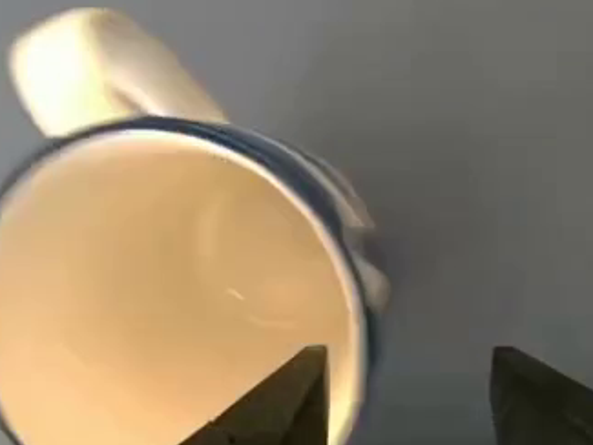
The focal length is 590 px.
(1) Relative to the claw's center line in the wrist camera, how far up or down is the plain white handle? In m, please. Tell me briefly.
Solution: Target offset 0.051 m up.
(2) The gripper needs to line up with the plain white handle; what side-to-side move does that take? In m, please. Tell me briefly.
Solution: Something like 0.069 m left.
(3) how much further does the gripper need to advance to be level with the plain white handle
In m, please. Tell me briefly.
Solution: 0.045 m from the fingertips.
